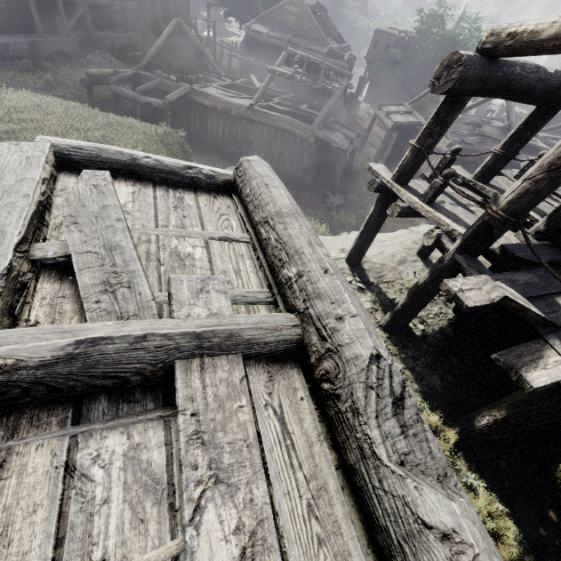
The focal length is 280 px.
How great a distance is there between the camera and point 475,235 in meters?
4.43

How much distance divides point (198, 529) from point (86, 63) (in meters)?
35.6

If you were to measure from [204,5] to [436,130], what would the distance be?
102 metres

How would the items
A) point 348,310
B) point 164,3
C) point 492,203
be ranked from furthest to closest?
point 164,3 → point 492,203 → point 348,310

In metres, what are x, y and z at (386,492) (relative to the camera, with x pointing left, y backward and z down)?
(-0.51, -1.37, 1.02)

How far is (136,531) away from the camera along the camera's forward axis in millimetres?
1211

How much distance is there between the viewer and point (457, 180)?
706 centimetres

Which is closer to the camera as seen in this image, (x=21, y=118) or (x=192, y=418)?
(x=192, y=418)

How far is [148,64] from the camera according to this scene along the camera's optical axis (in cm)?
2077

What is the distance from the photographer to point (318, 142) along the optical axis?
1919 cm

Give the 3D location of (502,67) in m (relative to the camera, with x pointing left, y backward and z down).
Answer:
(-3.56, -4.55, -3.42)

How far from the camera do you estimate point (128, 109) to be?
22424 millimetres

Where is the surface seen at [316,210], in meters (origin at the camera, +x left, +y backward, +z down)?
(-2.35, -18.34, -4.54)

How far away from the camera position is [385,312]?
6.87m

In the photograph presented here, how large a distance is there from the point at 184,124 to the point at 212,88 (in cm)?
335

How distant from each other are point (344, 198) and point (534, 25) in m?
16.9

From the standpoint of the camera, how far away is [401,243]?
9.31 meters

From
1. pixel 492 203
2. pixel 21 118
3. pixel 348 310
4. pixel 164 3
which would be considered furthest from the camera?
pixel 164 3

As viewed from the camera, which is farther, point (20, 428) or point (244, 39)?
point (244, 39)

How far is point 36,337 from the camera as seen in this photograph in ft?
4.61

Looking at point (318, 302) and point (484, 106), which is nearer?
point (318, 302)

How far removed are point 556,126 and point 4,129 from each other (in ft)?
127

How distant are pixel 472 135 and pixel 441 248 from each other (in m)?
19.8
